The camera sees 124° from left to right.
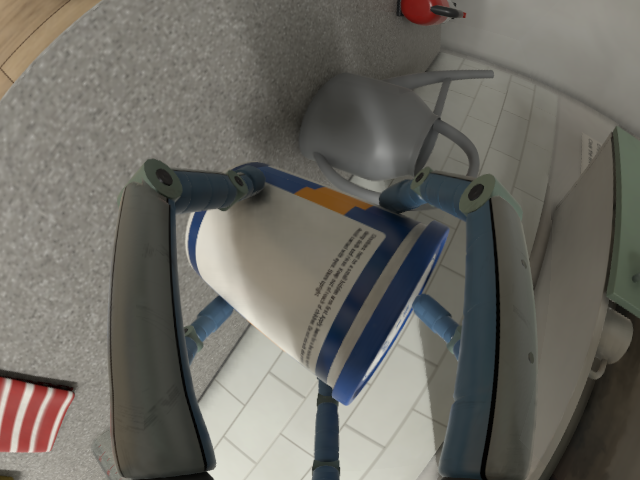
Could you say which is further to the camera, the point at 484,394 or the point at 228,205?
the point at 228,205

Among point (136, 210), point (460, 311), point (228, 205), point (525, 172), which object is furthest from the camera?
point (525, 172)

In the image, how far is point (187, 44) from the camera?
24.8 centimetres

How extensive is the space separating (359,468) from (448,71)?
0.855 metres

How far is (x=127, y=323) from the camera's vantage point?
0.131 feet

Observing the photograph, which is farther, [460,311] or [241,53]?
[460,311]

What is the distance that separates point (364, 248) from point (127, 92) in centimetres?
27.5

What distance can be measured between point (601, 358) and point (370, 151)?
50.2 cm

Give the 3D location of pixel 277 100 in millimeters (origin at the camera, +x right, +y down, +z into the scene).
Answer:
(-64, -212, 411)

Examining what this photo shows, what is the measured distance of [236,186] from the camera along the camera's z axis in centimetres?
11.1

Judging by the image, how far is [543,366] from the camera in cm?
33.7

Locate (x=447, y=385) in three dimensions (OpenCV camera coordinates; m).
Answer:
(0.258, 0.295, 0.510)

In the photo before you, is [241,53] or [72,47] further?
[241,53]

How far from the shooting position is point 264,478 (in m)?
0.491

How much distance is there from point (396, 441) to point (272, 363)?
31.5 cm

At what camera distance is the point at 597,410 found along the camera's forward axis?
13.65 inches

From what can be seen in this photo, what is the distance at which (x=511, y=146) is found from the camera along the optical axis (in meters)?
0.706

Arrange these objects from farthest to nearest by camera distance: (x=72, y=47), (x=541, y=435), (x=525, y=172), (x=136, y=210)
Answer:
(x=525, y=172) → (x=541, y=435) → (x=72, y=47) → (x=136, y=210)

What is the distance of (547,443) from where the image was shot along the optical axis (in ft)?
0.697

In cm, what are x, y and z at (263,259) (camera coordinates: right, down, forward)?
(-2.6, 0.9, 13.3)

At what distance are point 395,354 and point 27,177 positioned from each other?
64.4 centimetres

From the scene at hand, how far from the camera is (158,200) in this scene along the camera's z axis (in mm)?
61

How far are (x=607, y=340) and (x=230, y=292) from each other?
1.619ft
